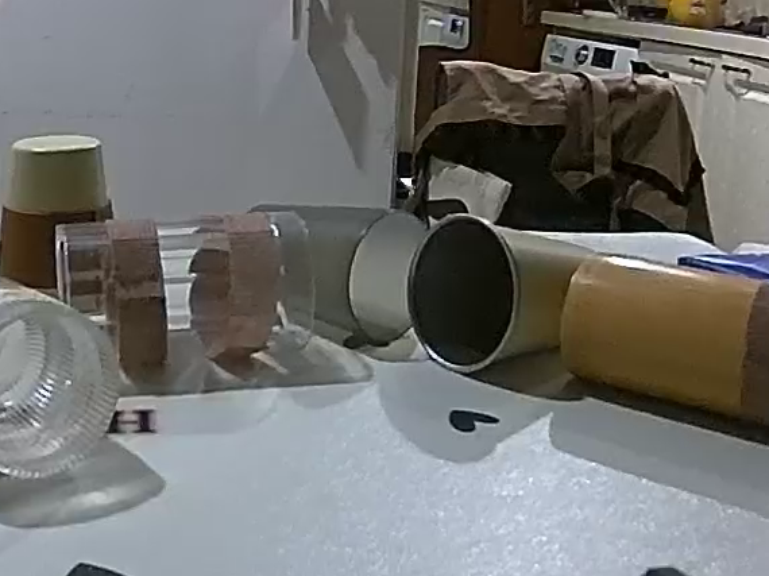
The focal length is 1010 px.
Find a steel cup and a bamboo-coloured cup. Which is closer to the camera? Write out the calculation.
Steel cup: at (474, 290), depth ≈ 54.4 cm
Bamboo-coloured cup: at (676, 337), depth ≈ 47.2 cm
Comparison: 47.2 < 54.4
Closer: bamboo-coloured cup
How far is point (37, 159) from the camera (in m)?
0.562
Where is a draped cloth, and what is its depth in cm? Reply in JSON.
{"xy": [561, 149], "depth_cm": 141.1}
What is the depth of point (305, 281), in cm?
52.5
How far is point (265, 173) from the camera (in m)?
1.388
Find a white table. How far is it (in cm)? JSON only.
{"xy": [426, 513], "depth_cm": 39.0}
